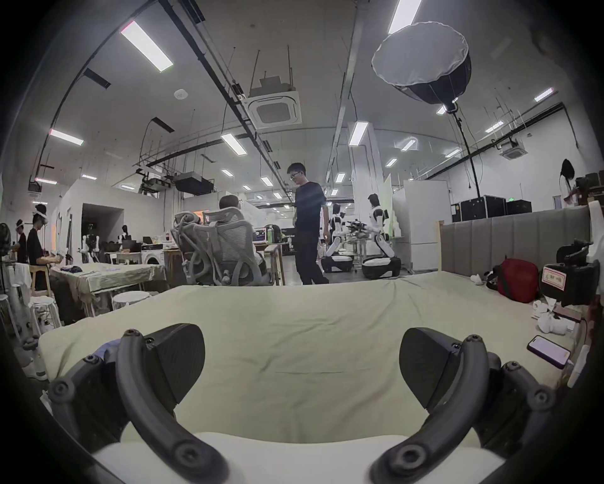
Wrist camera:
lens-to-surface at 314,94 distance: 4.05 meters
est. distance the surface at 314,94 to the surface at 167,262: 5.47 meters
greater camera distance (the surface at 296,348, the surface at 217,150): The surface at 217,150
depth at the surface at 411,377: 0.07 meters
